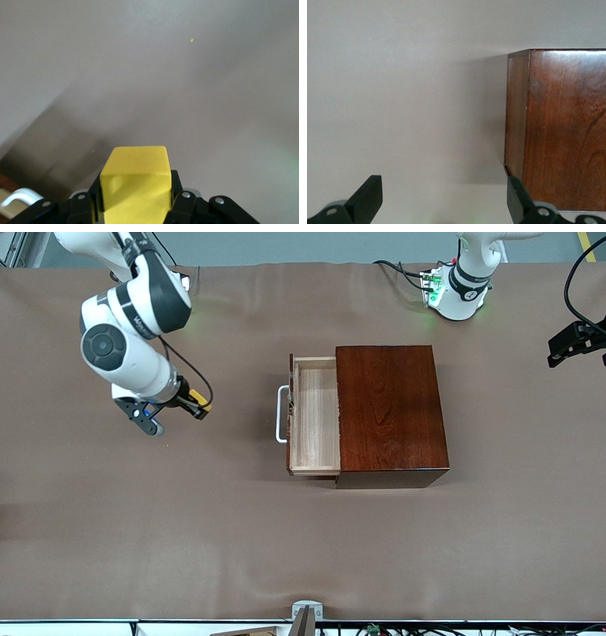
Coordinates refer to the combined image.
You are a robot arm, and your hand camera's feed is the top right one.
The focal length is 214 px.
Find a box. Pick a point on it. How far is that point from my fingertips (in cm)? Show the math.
Where the fingertips would meet: pixel (444, 187), depth ≈ 16.4 cm
Box: pixel (571, 129), depth ≈ 42.3 cm
Ahead = object depth − fingertip depth = 42.3 − 16.4 = 25.9 cm
Right of the fingertips ≈ 23.8 cm
Down from the fingertips ≈ -1.7 cm
Distance = √(ahead² + right² + down²) = √(25.9² + 23.8² + (-1.7)²) = 35.2 cm
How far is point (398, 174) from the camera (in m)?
0.688
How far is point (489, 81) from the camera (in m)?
0.619
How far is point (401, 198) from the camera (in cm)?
70.5
